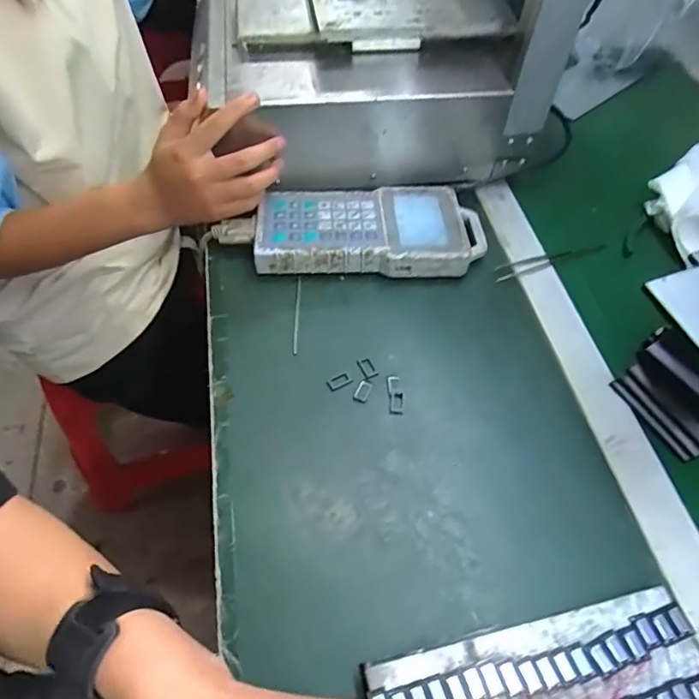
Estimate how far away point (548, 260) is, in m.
0.528
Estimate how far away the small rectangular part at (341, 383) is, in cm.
45.0
